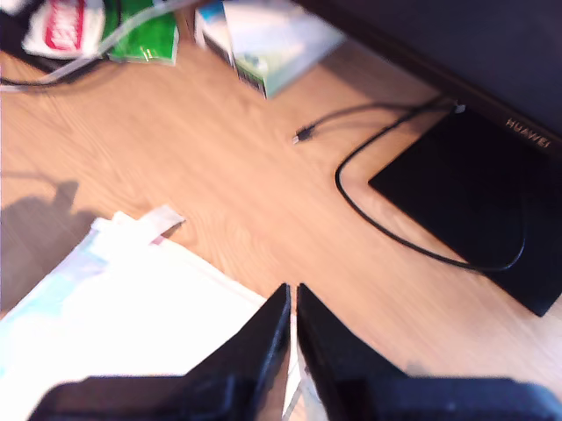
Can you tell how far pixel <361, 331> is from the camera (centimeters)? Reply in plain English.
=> It's roughly 31.3 cm from the lens.
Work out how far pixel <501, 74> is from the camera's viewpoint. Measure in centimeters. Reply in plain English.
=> Looks like 27.2 cm.
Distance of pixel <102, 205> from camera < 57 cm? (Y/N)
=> Y
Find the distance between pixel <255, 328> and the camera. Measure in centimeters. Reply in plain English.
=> That's 9.8 cm.
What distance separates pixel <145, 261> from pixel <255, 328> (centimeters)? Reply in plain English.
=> They're about 28.3 cm apart.
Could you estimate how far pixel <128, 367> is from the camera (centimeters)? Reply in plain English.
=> Approximately 30.6 cm.
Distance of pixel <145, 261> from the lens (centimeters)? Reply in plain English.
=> About 35.4 cm from the camera.
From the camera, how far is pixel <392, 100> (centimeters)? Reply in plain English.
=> It's roughly 45.4 cm from the lens.
